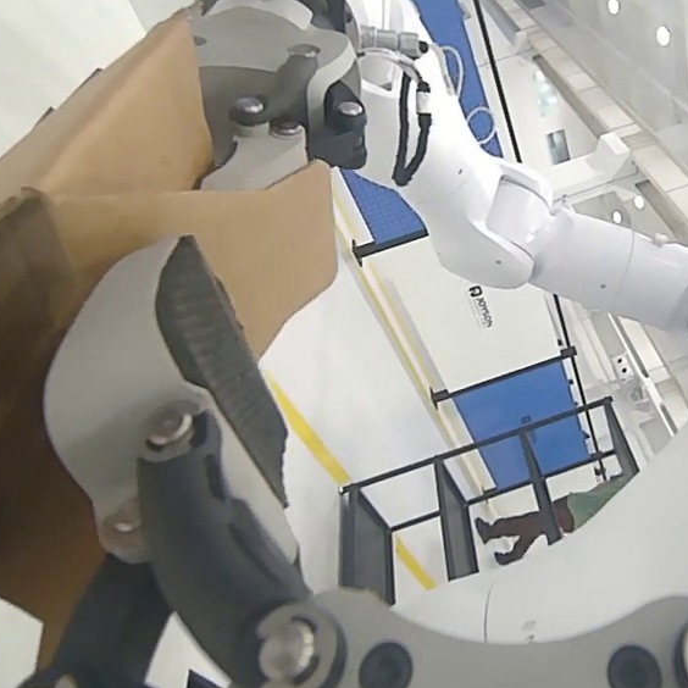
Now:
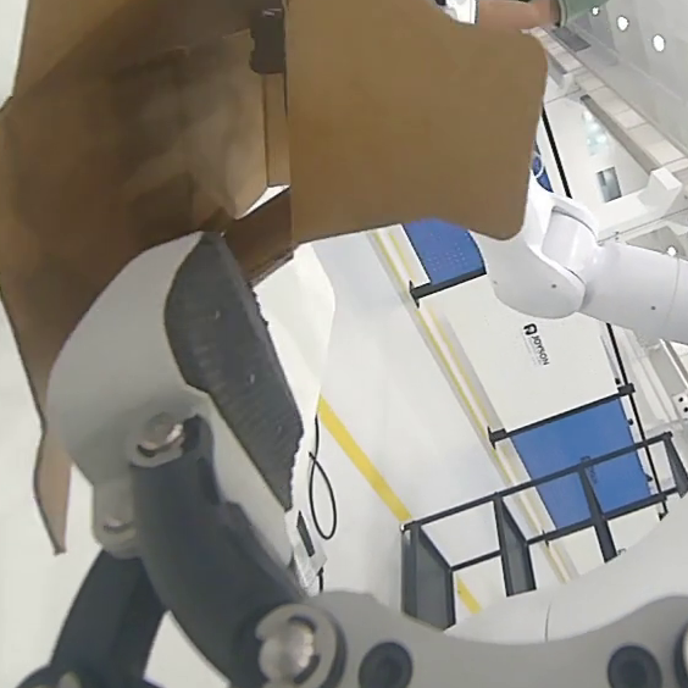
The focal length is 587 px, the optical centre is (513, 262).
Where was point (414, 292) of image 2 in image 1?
[357, 251]
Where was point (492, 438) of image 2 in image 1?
[434, 399]
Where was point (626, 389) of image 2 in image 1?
[568, 352]
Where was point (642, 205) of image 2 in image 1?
[590, 169]
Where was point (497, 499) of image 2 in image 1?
[438, 462]
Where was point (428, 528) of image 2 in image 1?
[368, 490]
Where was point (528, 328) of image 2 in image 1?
[473, 290]
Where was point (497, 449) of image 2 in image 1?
[439, 410]
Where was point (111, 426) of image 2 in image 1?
on the gripper
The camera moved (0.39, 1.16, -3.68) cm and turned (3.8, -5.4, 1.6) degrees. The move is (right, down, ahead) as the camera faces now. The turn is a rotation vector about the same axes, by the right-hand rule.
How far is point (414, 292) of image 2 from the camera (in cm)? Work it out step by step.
In image 1: (357, 251)
Lens distortion: small
Without the rotation = (357, 251) rotated by (-3.8, 5.4, -1.6) degrees = (415, 293)
Parallax in x = 415 - 414 = 1 px, too small to triangulate
Estimated depth ~ 362.9 cm
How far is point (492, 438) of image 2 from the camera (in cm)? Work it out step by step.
In image 1: (434, 399)
Lens distortion: small
Without the rotation = (434, 399) rotated by (-3.8, 5.4, -1.6) degrees = (493, 441)
Parallax in y = 441 - 438 = 3 px, too small to triangulate
Estimated depth ~ 389.2 cm
